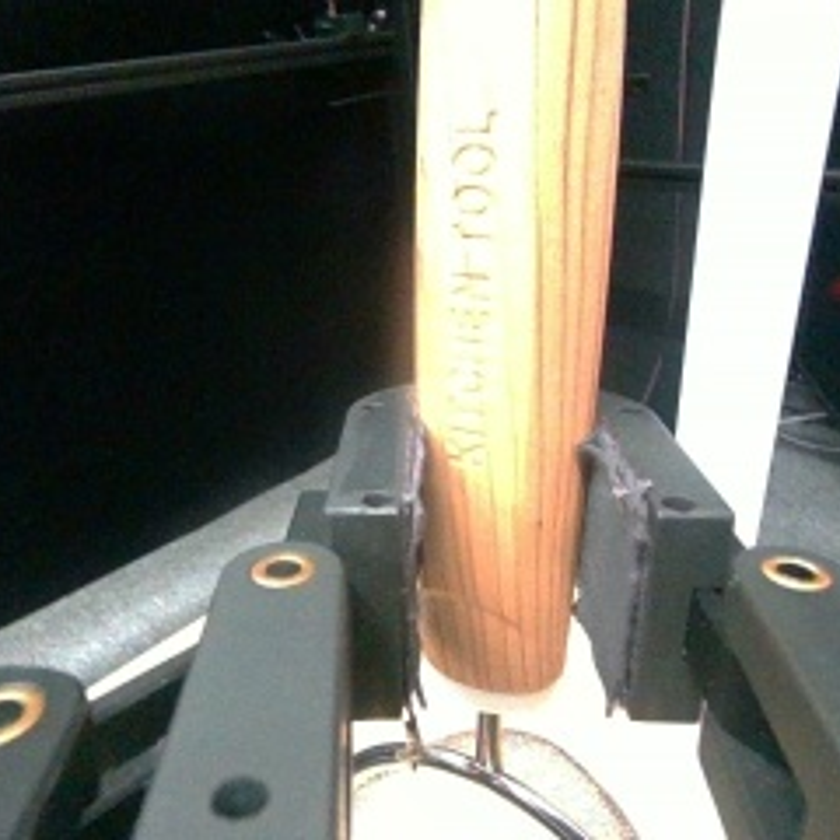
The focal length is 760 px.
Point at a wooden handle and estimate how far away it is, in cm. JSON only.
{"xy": [519, 57], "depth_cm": 8.3}
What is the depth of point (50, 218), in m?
1.121
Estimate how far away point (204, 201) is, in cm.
128.0
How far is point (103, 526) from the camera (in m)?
1.385
